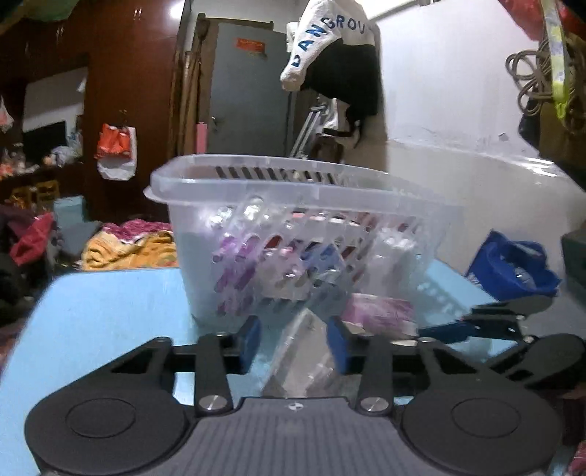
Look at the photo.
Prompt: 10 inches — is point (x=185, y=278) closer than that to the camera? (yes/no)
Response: yes

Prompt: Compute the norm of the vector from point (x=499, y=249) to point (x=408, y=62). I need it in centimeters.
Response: 87.1 centimeters

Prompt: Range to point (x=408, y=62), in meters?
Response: 0.864 meters

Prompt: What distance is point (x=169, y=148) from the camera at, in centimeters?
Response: 193.4 centimeters

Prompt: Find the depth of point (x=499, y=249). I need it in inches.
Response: 22.8 inches

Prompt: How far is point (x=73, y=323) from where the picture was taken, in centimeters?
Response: 19.1 centimeters

